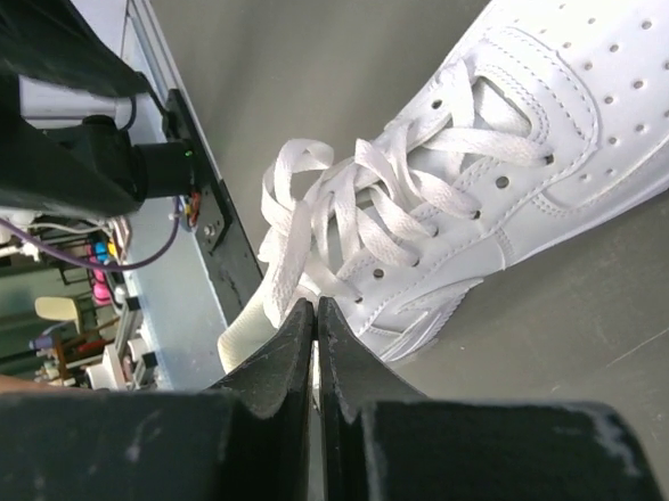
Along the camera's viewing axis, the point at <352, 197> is 16.4 centimeters out.
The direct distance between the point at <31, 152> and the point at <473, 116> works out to 16.4 centimeters.
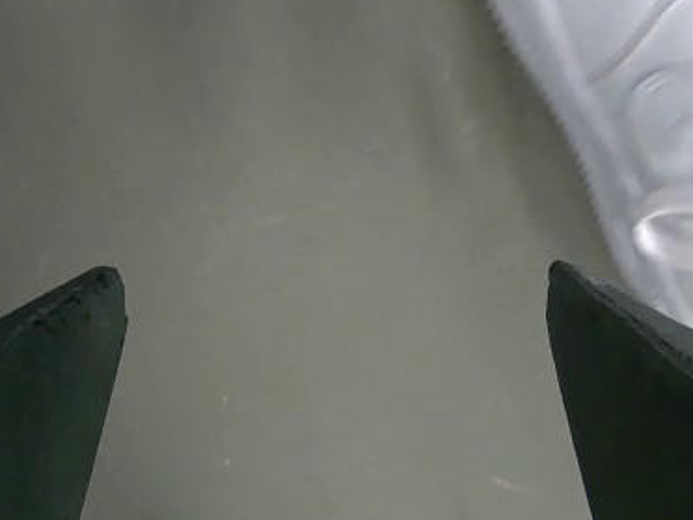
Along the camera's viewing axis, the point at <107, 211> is 23.1 centimeters out.
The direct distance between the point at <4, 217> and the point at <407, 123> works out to 13.4 centimeters.
